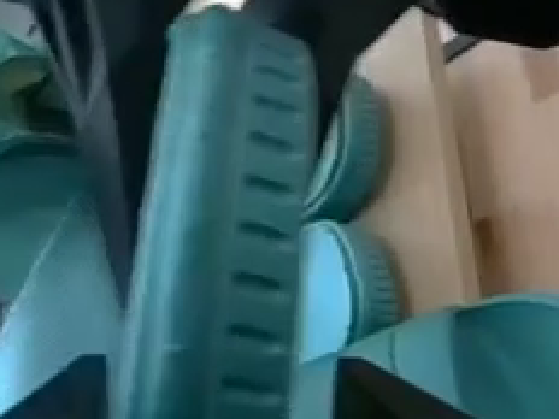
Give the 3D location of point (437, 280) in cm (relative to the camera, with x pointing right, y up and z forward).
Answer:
(7.2, -3.4, 38.2)

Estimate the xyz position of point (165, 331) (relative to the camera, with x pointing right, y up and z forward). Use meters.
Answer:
(-0.013, -0.014, 0.087)

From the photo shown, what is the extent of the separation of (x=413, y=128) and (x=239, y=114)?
0.329 metres

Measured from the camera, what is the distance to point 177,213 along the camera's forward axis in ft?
0.295

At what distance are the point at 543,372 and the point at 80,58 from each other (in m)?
0.216

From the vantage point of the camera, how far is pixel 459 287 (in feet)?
1.222

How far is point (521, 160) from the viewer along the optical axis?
1.352 feet

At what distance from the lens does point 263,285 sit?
0.090m

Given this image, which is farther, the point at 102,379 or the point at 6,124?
the point at 6,124

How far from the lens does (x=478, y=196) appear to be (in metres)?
0.425

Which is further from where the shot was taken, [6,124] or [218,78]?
[6,124]

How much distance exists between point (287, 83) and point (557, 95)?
1.097 ft

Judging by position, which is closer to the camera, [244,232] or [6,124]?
[244,232]

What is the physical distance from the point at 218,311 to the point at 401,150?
1.113 feet

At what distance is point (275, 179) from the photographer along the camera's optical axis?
95mm

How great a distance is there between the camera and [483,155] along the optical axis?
43.0 centimetres

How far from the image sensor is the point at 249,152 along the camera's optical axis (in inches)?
3.73

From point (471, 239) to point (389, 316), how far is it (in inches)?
2.09

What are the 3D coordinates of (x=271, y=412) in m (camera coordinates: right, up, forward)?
(-0.001, -0.023, 0.088)

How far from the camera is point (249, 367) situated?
3.46 inches

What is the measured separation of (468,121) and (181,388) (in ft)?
1.240
